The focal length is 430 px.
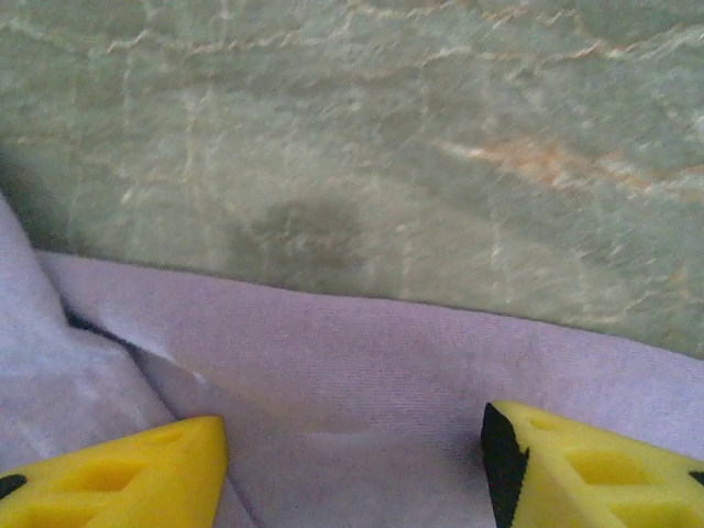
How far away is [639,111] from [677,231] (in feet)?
0.10

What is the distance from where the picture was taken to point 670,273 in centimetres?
10.9

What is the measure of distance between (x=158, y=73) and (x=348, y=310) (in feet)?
0.22

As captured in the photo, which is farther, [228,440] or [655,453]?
[228,440]

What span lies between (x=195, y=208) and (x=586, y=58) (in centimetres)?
9.9

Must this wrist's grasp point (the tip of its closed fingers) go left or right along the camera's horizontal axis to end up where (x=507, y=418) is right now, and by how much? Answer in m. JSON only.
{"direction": "right", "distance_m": 0.029}

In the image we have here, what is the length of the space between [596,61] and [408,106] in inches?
1.92

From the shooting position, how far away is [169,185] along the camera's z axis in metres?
0.09

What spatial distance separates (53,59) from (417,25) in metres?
0.08

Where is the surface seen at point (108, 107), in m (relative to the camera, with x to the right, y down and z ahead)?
(-0.051, -0.034, 0.092)

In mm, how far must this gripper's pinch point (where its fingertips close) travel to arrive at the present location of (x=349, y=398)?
6

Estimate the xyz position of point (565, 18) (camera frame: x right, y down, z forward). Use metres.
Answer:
(0.053, -0.059, 0.103)

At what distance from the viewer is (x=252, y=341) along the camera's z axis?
0.300 ft

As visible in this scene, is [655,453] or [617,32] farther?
[617,32]

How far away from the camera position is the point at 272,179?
3.80 inches

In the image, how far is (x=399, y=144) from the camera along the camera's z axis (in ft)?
0.33

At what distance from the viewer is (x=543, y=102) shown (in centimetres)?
10.3

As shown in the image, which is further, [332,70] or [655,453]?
[332,70]

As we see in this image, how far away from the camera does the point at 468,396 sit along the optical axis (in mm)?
99

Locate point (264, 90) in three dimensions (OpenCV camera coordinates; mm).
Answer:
(-18, -39, 95)

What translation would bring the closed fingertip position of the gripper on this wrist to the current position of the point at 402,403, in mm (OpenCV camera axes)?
(11, -4, 4)

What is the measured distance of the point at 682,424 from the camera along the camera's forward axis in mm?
108

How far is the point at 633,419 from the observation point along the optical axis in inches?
4.20

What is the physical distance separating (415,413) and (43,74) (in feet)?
0.35

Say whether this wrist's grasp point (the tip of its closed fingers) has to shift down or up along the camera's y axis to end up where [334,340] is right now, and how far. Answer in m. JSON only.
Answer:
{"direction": "up", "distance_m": 0.018}
